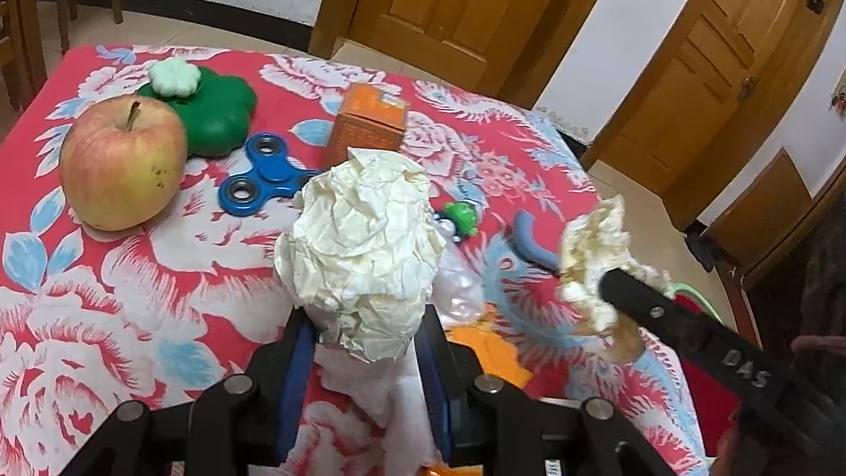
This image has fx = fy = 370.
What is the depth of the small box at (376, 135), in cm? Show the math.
Real size ~ 4.2 cm
Endpoints: (335, 122), (400, 143)
Size in pixels = sqrt((400 - 335)**2 + (143 - 122)**2) = 68 px
Distance = focal length * real size / size in pixels = 370 * 4.2 / 68 = 22.9 cm
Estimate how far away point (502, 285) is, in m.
0.23
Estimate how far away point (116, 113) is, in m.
0.15
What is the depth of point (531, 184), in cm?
32.0
